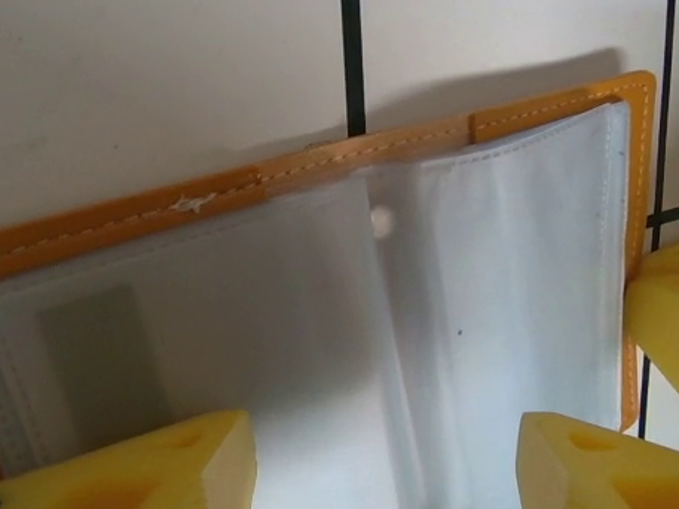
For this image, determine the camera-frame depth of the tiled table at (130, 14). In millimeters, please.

84mm

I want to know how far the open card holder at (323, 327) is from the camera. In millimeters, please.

100mm

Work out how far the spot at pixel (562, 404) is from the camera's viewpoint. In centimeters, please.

14.2cm

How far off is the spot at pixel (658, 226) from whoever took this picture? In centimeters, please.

16.4cm

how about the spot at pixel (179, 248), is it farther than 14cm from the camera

no

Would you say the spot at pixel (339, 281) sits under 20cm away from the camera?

yes

